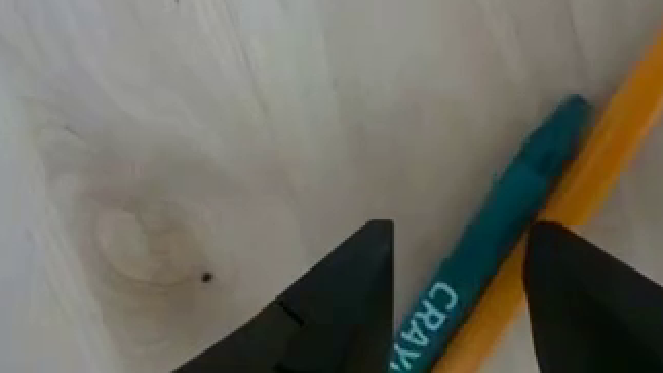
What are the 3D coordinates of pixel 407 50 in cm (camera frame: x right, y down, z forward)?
(1.3, -2.3, 11.2)

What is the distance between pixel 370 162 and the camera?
0.12 metres

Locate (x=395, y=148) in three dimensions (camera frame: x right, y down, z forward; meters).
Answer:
(0.011, -0.007, 0.116)

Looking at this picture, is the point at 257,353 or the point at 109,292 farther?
the point at 109,292

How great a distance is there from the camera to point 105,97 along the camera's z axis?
0.417 ft

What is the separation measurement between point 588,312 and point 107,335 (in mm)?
97

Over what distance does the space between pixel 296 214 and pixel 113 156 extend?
36mm

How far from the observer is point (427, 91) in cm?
11.2

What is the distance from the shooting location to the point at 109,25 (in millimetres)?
124

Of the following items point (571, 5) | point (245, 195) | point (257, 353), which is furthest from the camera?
point (245, 195)

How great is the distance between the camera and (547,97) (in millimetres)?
108

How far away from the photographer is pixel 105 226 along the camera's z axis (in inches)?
5.23

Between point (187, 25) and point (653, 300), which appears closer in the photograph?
point (653, 300)

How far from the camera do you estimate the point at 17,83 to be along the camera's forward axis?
0.13 meters

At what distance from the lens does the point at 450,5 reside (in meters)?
0.11

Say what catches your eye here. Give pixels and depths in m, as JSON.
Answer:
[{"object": "pencil", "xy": [645, 115], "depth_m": 0.100}, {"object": "teal crayon", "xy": [481, 269], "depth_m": 0.111}]

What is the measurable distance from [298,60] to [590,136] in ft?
0.17

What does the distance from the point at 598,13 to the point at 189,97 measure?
0.238 ft
